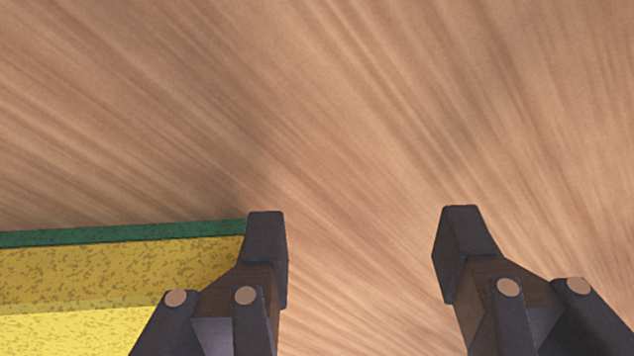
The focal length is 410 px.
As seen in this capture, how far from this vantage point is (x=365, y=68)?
3.75 inches

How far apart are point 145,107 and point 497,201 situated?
0.110 m

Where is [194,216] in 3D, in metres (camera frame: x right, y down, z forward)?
(-0.039, 0.012, 0.128)

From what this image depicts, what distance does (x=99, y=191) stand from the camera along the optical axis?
0.385ft

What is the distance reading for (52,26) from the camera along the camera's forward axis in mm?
83

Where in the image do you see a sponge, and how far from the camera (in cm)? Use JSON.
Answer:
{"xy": [102, 282], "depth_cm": 11.3}

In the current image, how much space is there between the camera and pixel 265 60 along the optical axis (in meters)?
0.092

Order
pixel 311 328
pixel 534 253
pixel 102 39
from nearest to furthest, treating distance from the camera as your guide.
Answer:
pixel 102 39, pixel 534 253, pixel 311 328

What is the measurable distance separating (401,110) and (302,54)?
0.098ft

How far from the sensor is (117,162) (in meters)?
0.110

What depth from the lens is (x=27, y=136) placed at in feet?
0.335

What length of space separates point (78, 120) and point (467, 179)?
0.356 ft

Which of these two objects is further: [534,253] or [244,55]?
[534,253]

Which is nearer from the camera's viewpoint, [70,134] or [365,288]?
[70,134]

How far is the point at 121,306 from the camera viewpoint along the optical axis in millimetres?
109

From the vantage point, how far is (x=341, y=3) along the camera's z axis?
84 millimetres

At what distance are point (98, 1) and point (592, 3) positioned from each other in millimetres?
103

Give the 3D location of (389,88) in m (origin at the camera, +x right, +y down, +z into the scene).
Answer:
(0.018, -0.022, 0.099)
